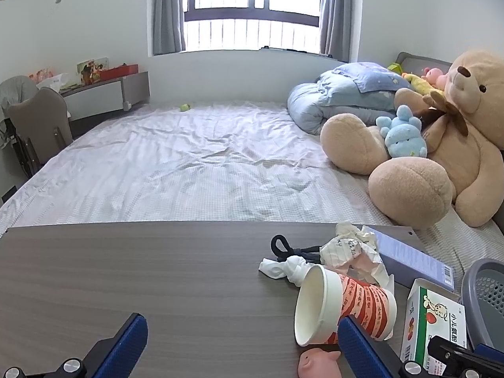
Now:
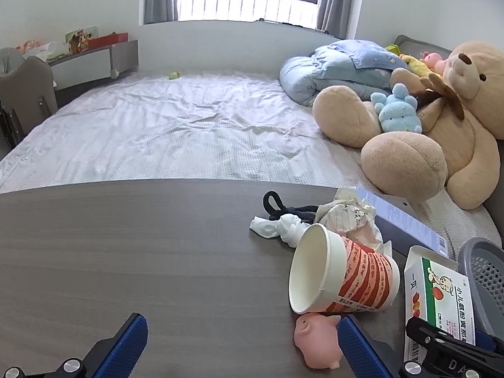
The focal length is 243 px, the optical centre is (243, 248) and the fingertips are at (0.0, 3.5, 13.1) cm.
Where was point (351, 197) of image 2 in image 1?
[349, 230]
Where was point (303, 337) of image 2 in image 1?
[306, 371]
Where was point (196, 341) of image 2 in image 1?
[207, 375]
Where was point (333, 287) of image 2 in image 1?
[331, 318]
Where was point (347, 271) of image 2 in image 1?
[343, 303]
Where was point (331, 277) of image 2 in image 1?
[328, 309]
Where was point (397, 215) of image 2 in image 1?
[402, 250]
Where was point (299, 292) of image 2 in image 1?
[302, 326]
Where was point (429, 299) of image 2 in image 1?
[421, 323]
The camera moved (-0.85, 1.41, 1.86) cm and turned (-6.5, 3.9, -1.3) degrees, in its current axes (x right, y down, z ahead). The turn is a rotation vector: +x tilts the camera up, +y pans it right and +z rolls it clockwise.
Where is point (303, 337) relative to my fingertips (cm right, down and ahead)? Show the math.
In image 1: (306, 371)
Lens distortion: too large to triangulate
Estimated depth ≈ 16.7 cm
Right of the camera ≈ 4.4 cm
Down from the camera ≈ 6.6 cm
Offset = (right, down, depth) − fingertips = (4.4, 6.6, 16.7) − (0.0, 3.5, 13.1) = (4.4, 3.1, 3.6) cm
Is that point where the fingertips would close? no
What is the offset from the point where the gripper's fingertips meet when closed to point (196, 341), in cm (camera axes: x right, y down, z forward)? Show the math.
In image 1: (207, 375)
Lens distortion: too large to triangulate
Estimated depth ≈ 17.8 cm
Right of the camera ≈ -3.7 cm
Down from the camera ≈ 7.3 cm
Offset = (right, down, depth) − fingertips = (-3.7, 7.3, 17.8) − (0.0, 3.5, 13.1) = (-3.7, 3.8, 4.7) cm
Is that point where the fingertips would close? no
